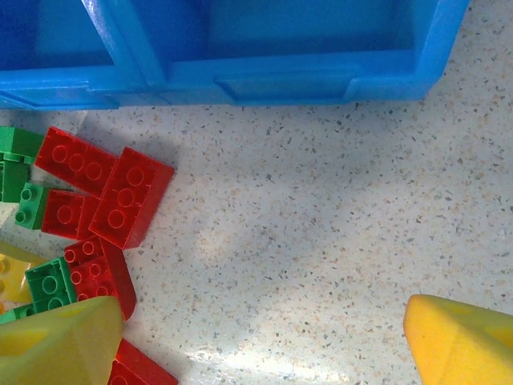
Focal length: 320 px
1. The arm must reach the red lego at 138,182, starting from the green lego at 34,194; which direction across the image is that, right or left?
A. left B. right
B
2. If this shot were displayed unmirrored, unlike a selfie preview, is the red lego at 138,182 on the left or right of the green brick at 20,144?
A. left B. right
B
